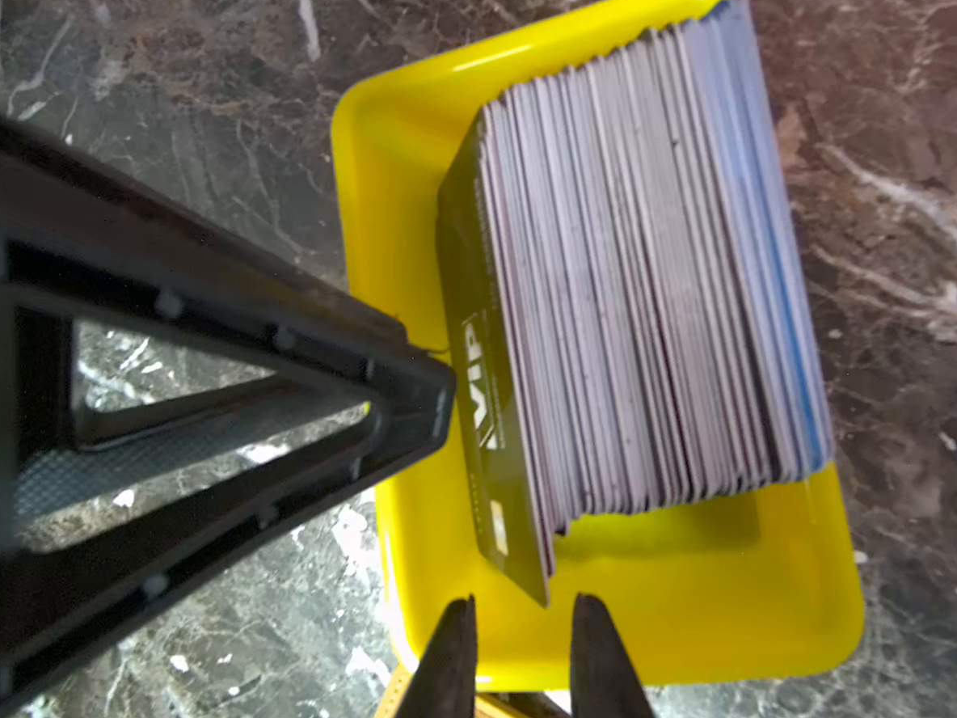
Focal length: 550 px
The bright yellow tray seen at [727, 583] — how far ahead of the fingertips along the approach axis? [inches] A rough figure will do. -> About 1 in.
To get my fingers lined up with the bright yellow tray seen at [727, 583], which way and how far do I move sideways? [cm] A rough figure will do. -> Right: 5 cm.
